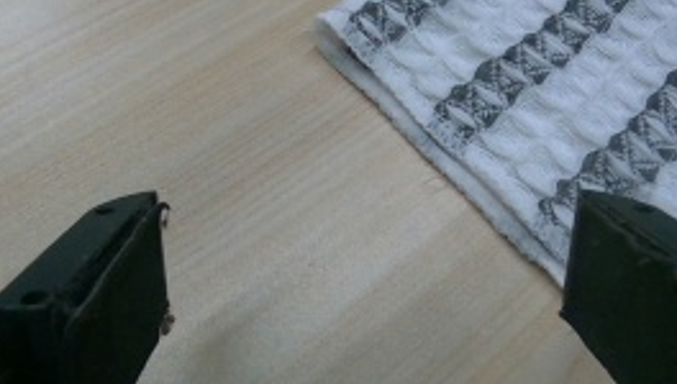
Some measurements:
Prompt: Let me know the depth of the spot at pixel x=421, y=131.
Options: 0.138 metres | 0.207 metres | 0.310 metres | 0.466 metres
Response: 0.138 metres

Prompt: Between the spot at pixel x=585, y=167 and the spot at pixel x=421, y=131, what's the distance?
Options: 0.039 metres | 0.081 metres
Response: 0.039 metres

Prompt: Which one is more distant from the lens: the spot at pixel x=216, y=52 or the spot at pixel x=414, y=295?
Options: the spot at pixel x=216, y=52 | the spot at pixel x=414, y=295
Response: the spot at pixel x=216, y=52

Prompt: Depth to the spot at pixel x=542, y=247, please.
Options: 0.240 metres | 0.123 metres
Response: 0.123 metres

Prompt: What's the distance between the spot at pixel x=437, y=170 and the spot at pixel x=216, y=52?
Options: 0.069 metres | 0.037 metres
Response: 0.069 metres

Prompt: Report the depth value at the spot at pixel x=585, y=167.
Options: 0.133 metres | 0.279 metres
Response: 0.133 metres

